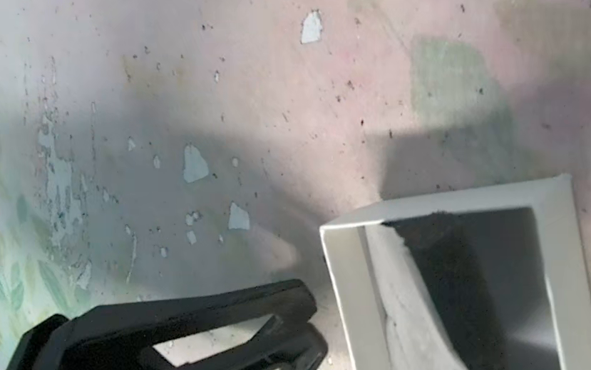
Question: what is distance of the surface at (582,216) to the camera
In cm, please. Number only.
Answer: 12.6

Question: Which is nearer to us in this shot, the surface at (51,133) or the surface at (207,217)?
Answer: surface at (207,217)

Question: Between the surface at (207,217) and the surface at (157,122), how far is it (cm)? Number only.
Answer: 5.3

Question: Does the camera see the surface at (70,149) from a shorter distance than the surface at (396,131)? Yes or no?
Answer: No.

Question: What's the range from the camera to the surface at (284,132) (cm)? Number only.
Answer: 20.5

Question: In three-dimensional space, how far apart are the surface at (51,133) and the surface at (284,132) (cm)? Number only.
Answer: 20.9

